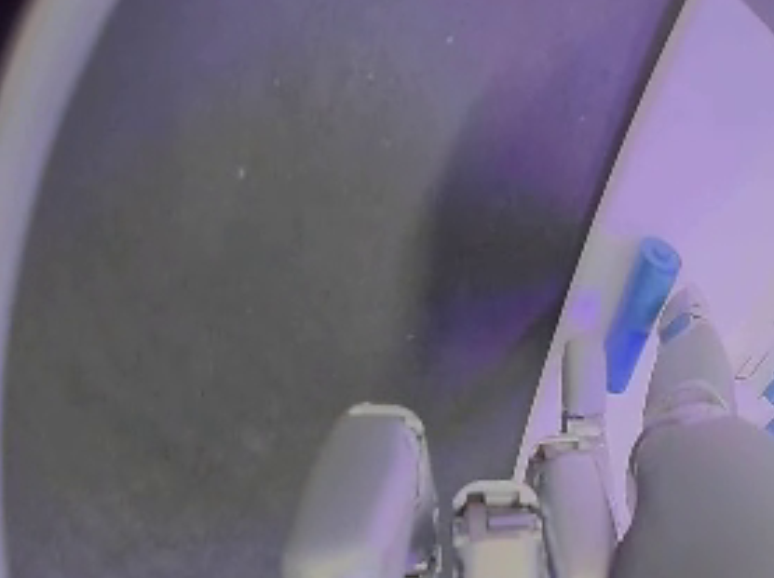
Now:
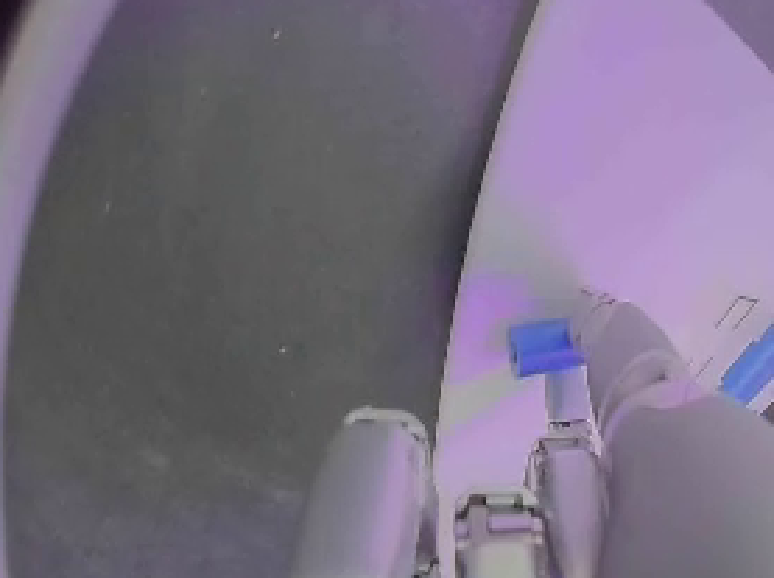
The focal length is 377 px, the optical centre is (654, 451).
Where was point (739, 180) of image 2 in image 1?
out of view
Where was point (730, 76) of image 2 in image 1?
out of view
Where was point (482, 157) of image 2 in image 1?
[601, 181]
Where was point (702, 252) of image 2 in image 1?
[765, 261]
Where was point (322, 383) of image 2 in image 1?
[435, 382]
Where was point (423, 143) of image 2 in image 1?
[556, 167]
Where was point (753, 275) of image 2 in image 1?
out of view
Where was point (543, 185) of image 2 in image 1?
[649, 207]
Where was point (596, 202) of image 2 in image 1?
[688, 221]
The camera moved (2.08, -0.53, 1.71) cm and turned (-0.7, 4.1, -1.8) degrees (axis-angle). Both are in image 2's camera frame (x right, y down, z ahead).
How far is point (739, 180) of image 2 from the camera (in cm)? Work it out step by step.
In image 1: out of view, so can't triangulate
Depth ≈ 11.8 cm
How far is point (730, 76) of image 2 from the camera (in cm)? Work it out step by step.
In image 1: out of view, so can't triangulate
Depth ≈ 8.3 cm
